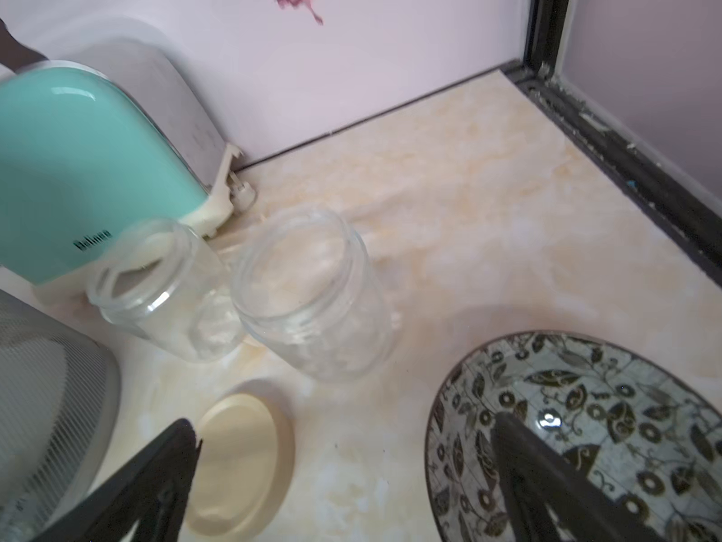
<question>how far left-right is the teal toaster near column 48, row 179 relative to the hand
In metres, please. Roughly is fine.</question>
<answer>Left: 0.29 metres</answer>
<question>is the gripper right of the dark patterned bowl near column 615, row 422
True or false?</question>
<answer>False</answer>
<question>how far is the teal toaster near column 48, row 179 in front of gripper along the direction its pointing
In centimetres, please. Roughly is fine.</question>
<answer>Around 23 centimetres</answer>
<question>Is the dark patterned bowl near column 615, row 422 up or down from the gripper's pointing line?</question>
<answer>Down</answer>
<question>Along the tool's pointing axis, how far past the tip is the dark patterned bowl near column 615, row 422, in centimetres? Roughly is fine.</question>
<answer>Around 4 centimetres</answer>
